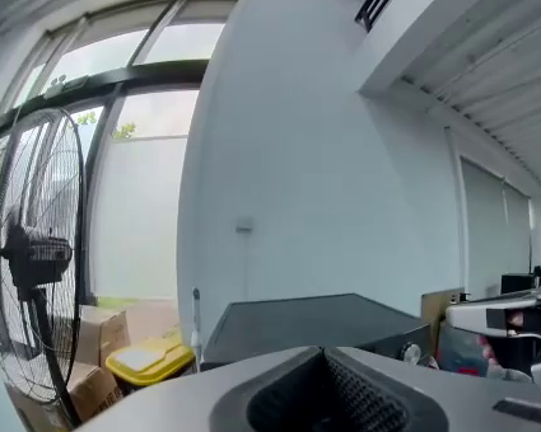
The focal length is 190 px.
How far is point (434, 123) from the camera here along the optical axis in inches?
62.05

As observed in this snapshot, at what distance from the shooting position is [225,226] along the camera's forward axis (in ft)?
3.926

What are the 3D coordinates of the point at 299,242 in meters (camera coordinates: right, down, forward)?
(0.182, 0.164, 1.207)

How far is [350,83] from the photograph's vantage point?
1.497 meters

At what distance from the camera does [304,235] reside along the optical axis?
1217 mm

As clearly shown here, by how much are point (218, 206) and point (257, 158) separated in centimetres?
40.1

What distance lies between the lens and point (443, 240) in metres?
1.317

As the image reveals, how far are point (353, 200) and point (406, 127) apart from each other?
1.025 metres

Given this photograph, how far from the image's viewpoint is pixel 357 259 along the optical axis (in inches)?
47.68

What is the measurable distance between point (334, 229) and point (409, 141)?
1.178 metres

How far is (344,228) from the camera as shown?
1.247 m

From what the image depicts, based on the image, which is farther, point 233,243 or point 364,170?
point 364,170

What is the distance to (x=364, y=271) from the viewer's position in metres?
1.198

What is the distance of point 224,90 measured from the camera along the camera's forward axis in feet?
4.530

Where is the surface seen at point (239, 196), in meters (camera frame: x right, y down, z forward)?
(-0.190, -0.123, 1.238)

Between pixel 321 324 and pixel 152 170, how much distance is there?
5.466 ft

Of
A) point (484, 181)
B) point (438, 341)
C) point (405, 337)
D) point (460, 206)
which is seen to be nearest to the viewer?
point (405, 337)

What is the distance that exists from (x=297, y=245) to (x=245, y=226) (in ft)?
1.128

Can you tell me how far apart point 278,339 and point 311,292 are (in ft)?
2.581

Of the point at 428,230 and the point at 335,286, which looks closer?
the point at 335,286

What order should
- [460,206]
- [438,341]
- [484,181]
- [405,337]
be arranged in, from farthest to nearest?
[484,181] > [460,206] > [438,341] > [405,337]

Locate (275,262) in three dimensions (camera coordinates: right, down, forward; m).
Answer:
(0.026, 0.284, 1.173)

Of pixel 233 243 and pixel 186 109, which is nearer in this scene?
pixel 233 243
